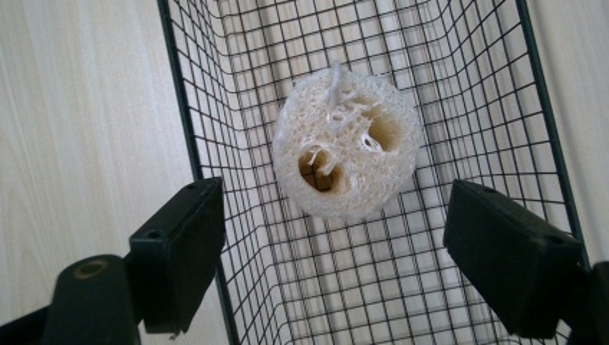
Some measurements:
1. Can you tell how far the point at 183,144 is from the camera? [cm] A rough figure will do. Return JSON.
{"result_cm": 22}
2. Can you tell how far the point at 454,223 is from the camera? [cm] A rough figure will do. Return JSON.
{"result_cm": 10}
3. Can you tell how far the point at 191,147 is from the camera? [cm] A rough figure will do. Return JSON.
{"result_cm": 13}
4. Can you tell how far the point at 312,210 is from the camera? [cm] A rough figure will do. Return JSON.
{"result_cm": 13}
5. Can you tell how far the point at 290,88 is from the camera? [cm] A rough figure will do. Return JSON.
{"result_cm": 21}
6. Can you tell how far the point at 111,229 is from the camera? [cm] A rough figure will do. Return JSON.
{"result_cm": 22}
